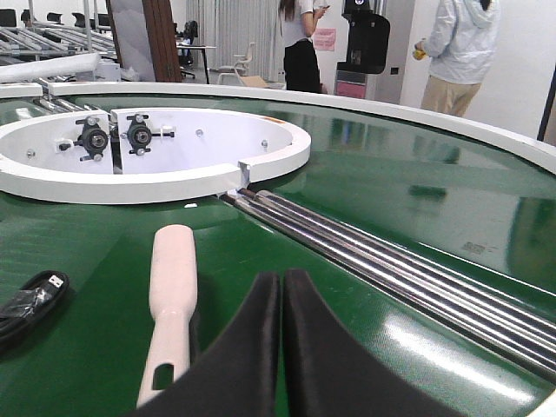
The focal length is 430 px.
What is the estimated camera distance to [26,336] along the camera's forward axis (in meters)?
0.361

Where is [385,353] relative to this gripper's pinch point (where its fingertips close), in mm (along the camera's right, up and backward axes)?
(88, -103, -242)

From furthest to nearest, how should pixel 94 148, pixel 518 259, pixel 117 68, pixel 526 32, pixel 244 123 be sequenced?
pixel 526 32 > pixel 117 68 > pixel 244 123 > pixel 94 148 > pixel 518 259

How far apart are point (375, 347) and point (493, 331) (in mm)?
110

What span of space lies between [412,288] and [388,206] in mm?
238

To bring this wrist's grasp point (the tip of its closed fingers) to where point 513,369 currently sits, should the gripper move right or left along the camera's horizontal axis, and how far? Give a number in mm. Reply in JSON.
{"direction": "right", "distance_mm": 186}

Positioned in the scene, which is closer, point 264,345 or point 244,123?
point 264,345

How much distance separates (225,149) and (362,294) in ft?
2.494

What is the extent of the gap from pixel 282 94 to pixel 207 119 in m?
0.560

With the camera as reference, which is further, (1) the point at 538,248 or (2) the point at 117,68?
(2) the point at 117,68

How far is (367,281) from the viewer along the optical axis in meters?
0.465

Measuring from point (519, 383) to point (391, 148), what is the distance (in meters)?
0.735

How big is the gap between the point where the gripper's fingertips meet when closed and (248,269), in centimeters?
36.1

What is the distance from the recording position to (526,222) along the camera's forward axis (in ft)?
2.091

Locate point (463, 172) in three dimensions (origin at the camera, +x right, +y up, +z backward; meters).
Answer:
(0.364, 0.045, -0.861)

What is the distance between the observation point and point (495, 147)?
3.540 ft

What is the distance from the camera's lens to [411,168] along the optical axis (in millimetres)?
879

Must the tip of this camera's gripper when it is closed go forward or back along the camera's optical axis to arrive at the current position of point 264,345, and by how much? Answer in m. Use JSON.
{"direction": "back", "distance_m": 0.035}

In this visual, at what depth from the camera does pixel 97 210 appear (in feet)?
1.953

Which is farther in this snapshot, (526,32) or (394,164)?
(526,32)

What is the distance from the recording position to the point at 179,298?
1.049 feet

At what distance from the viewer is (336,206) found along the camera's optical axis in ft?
2.195

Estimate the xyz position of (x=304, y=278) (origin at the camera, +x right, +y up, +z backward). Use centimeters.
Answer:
(0.7, -2.3, -11.9)

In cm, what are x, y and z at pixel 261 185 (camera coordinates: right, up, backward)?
(-3.2, 1.7, -74.4)

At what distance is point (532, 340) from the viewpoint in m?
0.384

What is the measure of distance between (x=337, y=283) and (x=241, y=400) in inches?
15.69

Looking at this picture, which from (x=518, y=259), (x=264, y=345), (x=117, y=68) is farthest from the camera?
(x=117, y=68)
